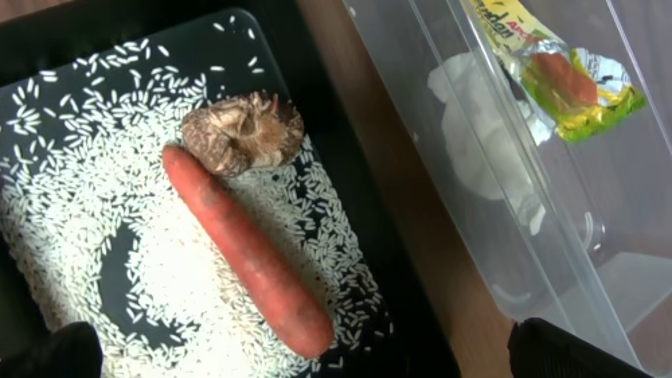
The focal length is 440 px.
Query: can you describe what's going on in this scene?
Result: a dark tray with white rice grains scattered over it holds a carrot and a brown, wrinkled mushroom-like item. next to it on a brown surface is a clear plastic bin with a crumpled white item and a shiny yellow and green wrapper inside. dark gripper tips show at the bottom corners.
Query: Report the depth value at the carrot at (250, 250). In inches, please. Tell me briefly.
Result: Around 8.7 in.
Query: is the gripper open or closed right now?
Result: open
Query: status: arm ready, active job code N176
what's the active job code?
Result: N176
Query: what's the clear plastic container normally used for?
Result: storing or holding things
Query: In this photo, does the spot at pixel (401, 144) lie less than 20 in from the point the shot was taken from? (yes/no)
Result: yes
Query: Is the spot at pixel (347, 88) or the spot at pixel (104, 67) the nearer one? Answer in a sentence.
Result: The spot at pixel (104, 67) is the nearer one.
